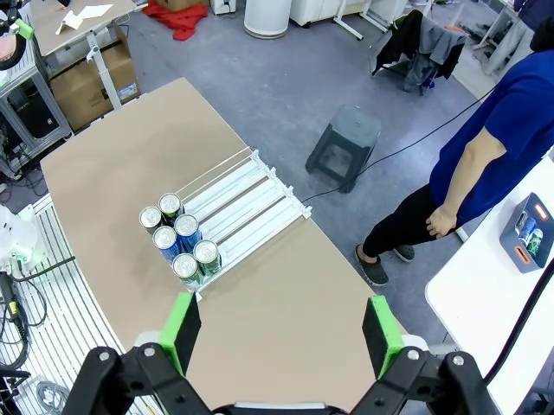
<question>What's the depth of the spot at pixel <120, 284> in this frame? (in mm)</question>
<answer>roughly 772 millimeters</answer>
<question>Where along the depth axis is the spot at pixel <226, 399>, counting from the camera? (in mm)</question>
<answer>roughly 653 millimeters</answer>
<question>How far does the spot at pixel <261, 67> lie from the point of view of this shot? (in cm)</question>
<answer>roughly 238.9 centimeters</answer>
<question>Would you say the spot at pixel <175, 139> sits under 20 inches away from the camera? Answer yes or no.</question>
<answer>no</answer>
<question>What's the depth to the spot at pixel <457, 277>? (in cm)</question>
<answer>roughly 73.2 centimeters</answer>
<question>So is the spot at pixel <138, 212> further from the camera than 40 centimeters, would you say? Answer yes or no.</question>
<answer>yes</answer>
